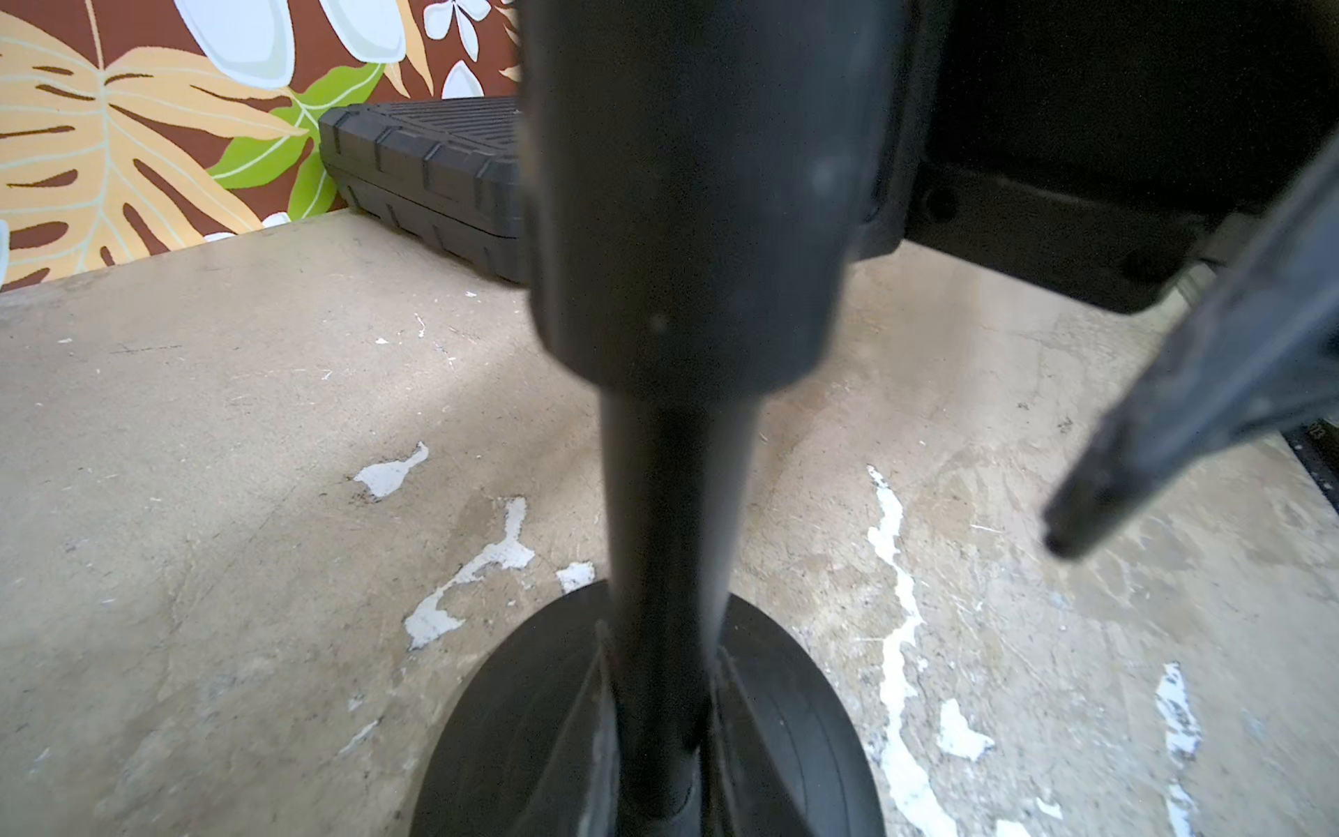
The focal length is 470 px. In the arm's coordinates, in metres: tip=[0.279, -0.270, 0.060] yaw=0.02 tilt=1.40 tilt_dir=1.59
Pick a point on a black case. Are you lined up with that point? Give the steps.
Black case: pixel (428, 172)
Spot straight below the gripper: (658, 780)
Offset right in the picture ≈ -0.167 m
Offset up in the picture ≈ 0.310 m
Picture right, in the arm's axes = (cos(yaw), sin(yaw)) = (cos(0.02), sin(0.02)) = (1.000, 0.020)
Picture up, in the arm's axes = (-sin(yaw), cos(yaw)) = (-0.020, 1.000)
Move = offset right * picture right + offset up * picture up = -0.167 * (1.000, 0.020) + 0.310 * (-0.020, 1.000) = (-0.173, 0.307) m
New position = tip + move = (0.279, -0.270) + (-0.173, 0.307) = (0.106, 0.037) m
Distance to move = sqrt((-0.173)^2 + 0.307^2) = 0.352 m
Lined up (within 0.02 m)? 0.352 >= 0.02, so no
